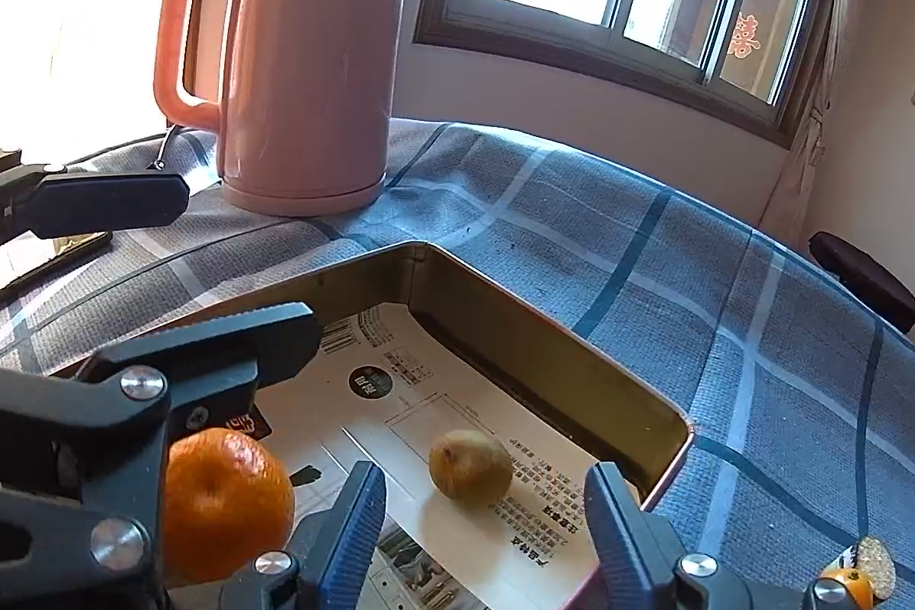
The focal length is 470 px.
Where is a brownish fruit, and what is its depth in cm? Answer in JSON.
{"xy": [471, 464], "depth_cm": 15.2}
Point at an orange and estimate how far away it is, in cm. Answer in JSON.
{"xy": [224, 503], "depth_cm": 10.4}
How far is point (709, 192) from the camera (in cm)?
168.6
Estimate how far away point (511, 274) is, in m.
0.296
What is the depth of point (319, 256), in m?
0.257
